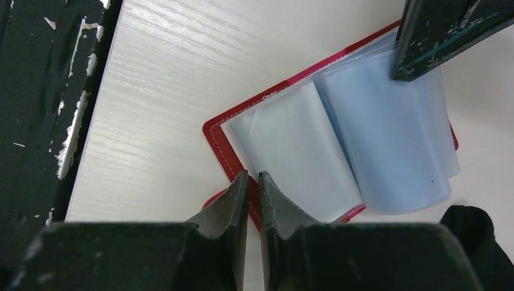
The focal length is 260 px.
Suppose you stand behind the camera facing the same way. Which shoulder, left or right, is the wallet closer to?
right
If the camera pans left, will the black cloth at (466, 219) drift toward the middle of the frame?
no
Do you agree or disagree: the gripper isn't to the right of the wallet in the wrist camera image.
agree
